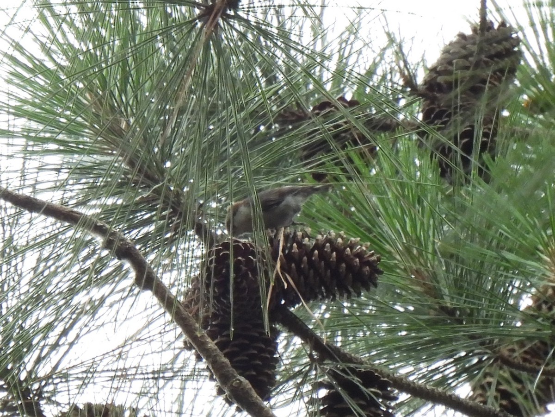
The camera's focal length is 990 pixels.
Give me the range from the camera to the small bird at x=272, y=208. 91 cm
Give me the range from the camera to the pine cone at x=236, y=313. 80 cm
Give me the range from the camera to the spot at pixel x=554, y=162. 55 cm
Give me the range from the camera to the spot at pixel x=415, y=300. 84 cm
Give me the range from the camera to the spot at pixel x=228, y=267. 78 cm
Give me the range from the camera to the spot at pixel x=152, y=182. 80 cm
